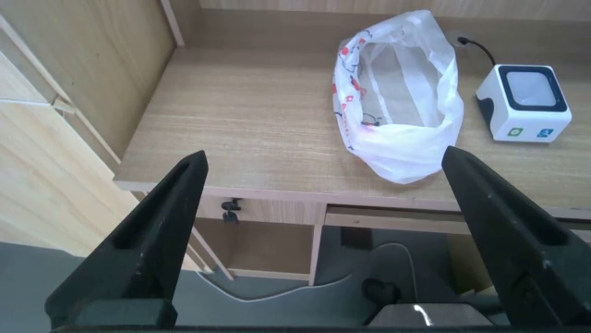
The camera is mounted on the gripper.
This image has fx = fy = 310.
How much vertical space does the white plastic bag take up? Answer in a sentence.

It stands 3.7 inches high.

